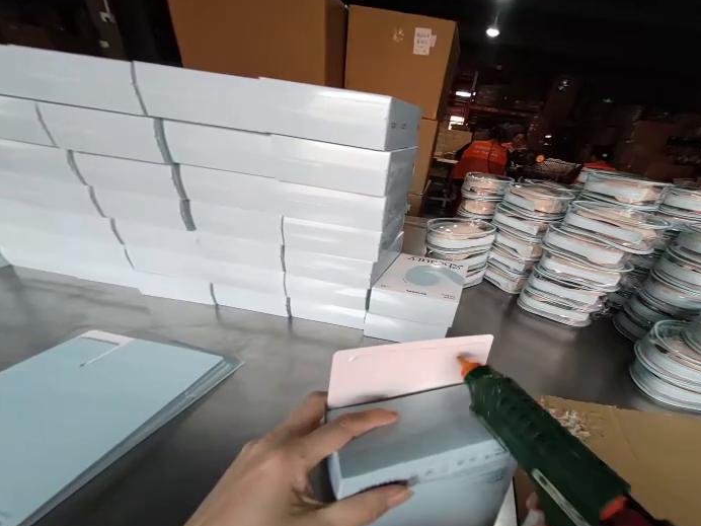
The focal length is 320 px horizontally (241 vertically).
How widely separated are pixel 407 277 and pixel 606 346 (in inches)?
19.62

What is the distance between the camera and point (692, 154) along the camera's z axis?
11.814ft

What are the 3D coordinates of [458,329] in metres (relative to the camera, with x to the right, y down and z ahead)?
(0.291, 0.240, 0.833)

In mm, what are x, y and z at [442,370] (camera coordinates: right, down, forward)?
(76, 117, 256)

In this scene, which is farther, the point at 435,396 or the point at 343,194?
the point at 343,194

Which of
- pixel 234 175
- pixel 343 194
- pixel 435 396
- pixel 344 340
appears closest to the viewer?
pixel 435 396

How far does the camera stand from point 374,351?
0.241 m

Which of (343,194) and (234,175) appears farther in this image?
(234,175)

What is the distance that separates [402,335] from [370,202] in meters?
0.301

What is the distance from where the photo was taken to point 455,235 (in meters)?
0.665

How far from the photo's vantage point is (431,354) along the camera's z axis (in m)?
0.250

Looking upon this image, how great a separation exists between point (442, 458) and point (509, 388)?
0.237ft

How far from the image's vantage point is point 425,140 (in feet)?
5.639

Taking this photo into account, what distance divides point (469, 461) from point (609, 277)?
49.9cm

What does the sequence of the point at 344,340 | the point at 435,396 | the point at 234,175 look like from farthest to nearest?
1. the point at 344,340
2. the point at 234,175
3. the point at 435,396

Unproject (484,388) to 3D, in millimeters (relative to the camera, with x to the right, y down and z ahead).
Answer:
(92, 115, 208)

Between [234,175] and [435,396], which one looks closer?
[435,396]

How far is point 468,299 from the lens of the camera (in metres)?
0.807

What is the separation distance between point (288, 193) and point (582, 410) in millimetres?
560

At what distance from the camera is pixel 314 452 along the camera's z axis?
0.202 metres

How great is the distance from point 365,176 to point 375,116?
0.083 metres

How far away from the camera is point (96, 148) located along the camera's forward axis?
0.503 metres

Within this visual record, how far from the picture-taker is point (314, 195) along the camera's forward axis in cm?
43.4
